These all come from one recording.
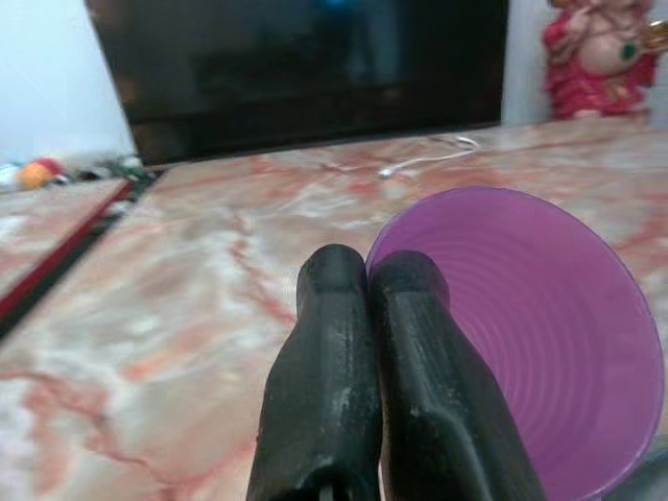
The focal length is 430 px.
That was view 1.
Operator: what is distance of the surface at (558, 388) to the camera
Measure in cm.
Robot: about 12.1 centimeters
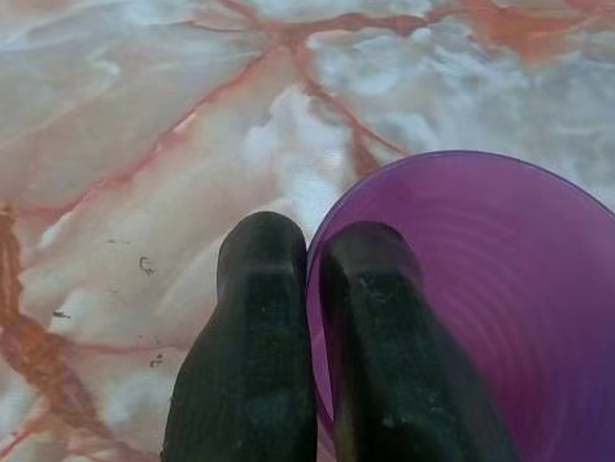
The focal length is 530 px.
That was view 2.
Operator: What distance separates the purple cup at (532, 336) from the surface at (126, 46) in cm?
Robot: about 20.5 centimeters
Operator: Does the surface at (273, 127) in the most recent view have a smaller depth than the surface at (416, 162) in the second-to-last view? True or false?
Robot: true
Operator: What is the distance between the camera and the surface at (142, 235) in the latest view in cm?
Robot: about 18.9 centimeters
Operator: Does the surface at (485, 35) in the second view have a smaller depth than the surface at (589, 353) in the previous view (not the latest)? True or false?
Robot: false
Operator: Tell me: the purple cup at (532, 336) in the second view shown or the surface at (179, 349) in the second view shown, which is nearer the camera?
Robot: the purple cup at (532, 336) in the second view shown
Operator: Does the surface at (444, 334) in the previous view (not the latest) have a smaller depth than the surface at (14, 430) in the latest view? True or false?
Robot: true
